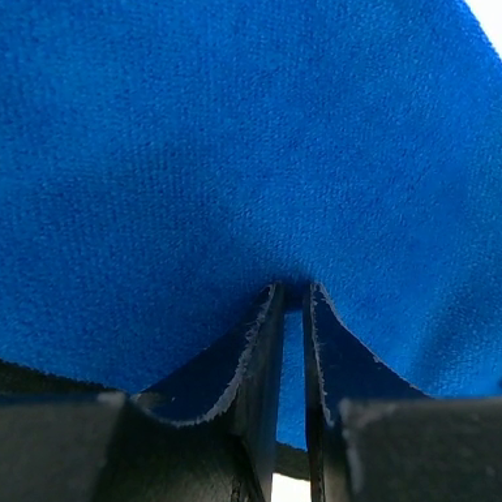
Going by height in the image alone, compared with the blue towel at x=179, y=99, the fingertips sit lower.
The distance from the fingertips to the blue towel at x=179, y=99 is 7 centimetres.
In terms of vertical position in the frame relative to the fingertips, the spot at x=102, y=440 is further down.
